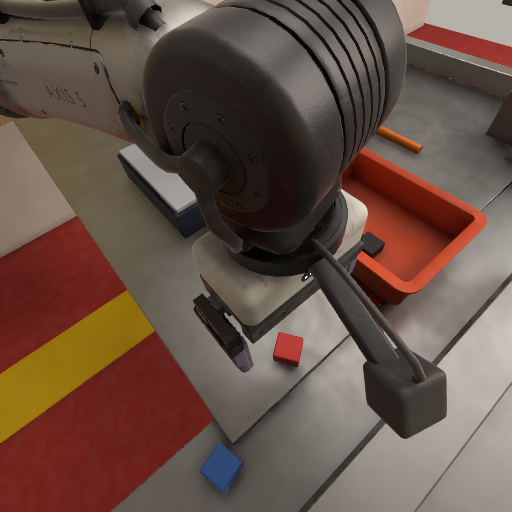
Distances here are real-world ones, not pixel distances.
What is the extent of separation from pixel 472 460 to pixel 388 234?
276mm

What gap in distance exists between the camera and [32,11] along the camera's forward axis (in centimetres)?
15.0

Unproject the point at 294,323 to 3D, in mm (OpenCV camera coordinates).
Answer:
(48, 84, 400)

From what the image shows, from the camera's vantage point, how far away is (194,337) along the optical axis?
0.400 m

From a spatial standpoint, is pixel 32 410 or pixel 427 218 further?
pixel 32 410

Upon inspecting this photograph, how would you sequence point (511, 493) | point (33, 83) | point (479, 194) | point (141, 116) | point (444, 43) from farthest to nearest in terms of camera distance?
point (444, 43) → point (479, 194) → point (511, 493) → point (33, 83) → point (141, 116)

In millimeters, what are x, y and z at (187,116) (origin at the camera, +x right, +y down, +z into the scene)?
(-21, -42, 97)

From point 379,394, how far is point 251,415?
0.249 metres

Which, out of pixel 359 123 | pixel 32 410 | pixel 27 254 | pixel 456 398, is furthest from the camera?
pixel 27 254

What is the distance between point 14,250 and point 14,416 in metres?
0.860

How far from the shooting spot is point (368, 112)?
10.3 cm

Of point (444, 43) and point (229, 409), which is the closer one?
point (229, 409)

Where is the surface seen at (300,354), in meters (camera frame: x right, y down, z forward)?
(0.050, 0.112, 0.362)

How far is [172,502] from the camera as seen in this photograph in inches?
12.38

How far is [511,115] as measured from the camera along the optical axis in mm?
530

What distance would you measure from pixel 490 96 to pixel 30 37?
2.581 ft

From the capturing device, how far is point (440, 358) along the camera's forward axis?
29.0 cm

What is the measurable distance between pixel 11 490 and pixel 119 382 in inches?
17.14

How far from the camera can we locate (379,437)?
255 millimetres

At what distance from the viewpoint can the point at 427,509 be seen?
0.296 m

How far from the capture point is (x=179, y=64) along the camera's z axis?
86mm

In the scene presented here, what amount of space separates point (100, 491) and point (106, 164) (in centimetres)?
103.9

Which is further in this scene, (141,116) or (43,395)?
(43,395)
